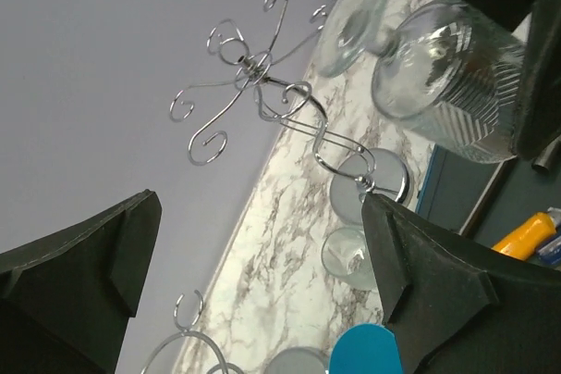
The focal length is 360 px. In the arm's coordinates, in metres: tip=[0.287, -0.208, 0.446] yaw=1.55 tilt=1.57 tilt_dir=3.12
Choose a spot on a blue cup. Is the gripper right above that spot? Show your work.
Blue cup: at (367, 350)
Spot straight below the gripper: (491, 364)
Gap right in the image: about -0.095 m
Gap up in the image: about 0.006 m
Image right, in the arm's axes = (cos(yaw), sin(yaw)) = (cos(1.55), sin(1.55)) = (0.021, 1.000)
Image up, in the arm's axes = (-sin(yaw), cos(yaw)) = (-1.000, 0.021)
Move = gap right * image right + gap up * image up = -0.095 * (0.021, 1.000) + 0.006 * (-1.000, 0.021) = (-0.008, -0.095) m
Goal = tip + move = (0.287, -0.208) + (-0.008, -0.095) = (0.279, -0.303) m
Length of the move = sqrt((-0.008)^2 + (-0.095)^2) = 0.095 m
Lined up (within 0.02 m)? 0.095 >= 0.02, so no
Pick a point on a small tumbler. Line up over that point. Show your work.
Small tumbler: at (344, 253)
Spot straight below the gripper: (491, 364)
Gap right in the image: about -0.145 m
Gap up in the image: about 0.161 m
Image right, in the arm's axes = (cos(yaw), sin(yaw)) = (cos(1.55), sin(1.55)) = (0.021, 1.000)
Image up, in the arm's axes = (-sin(yaw), cos(yaw)) = (-1.000, 0.021)
Move = gap right * image right + gap up * image up = -0.145 * (0.021, 1.000) + 0.161 * (-1.000, 0.021) = (-0.164, -0.142) m
Goal = tip + move = (0.287, -0.208) + (-0.164, -0.142) = (0.123, -0.350) m
Length of the move = sqrt((-0.164)^2 + (-0.142)^2) = 0.217 m
Lined up before moving (within 0.02 m)? 0.217 >= 0.02, so no
